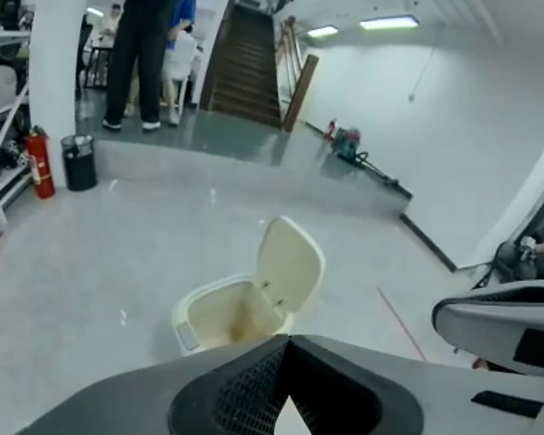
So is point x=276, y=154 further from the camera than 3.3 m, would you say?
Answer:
No
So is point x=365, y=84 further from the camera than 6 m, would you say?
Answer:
No
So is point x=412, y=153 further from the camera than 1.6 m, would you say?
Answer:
Yes
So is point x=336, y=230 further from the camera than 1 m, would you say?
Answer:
Yes
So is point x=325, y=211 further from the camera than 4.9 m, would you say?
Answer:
No
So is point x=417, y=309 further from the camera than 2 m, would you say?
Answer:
No
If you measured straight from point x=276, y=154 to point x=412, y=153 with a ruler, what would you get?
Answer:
A string stretched from point x=276, y=154 to point x=412, y=153 would measure 1.96 m.
